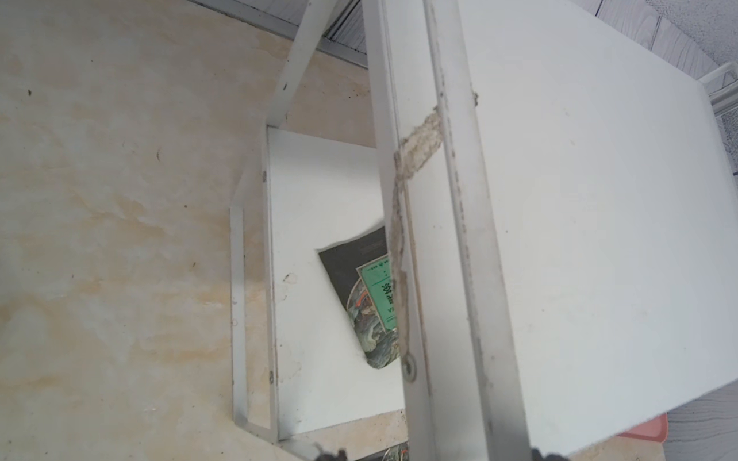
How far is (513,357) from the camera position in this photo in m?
0.087

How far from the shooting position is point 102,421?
13.37 inches

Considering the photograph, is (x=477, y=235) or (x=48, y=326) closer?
(x=477, y=235)

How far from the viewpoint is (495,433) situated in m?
0.079

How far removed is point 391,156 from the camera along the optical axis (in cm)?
11.9

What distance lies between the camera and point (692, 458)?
24.53 inches

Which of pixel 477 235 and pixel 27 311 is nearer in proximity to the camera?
pixel 477 235

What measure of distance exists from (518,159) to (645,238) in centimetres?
8.5

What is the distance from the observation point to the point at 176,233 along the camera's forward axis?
15.77 inches

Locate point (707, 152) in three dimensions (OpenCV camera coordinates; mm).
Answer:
(225, -49, 228)

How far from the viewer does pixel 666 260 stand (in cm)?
16.9

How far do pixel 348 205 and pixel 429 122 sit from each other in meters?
0.183

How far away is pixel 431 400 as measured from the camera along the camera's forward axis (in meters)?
0.100

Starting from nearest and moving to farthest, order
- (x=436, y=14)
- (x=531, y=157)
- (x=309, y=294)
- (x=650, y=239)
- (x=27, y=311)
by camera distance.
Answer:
(x=436, y=14)
(x=531, y=157)
(x=650, y=239)
(x=309, y=294)
(x=27, y=311)

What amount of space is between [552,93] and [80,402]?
1.302 feet

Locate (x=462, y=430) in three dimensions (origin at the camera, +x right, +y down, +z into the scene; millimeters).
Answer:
(26, 51, 100)

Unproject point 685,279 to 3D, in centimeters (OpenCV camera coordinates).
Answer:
(16.1, 2.3, 17.4)

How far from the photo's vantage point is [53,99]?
0.392 metres

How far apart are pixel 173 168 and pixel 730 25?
77.1 centimetres

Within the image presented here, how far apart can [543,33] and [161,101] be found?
0.386 m

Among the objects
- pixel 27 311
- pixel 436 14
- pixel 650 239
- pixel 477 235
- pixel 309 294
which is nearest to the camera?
pixel 477 235

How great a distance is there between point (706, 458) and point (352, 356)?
771mm

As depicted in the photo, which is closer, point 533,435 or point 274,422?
point 533,435
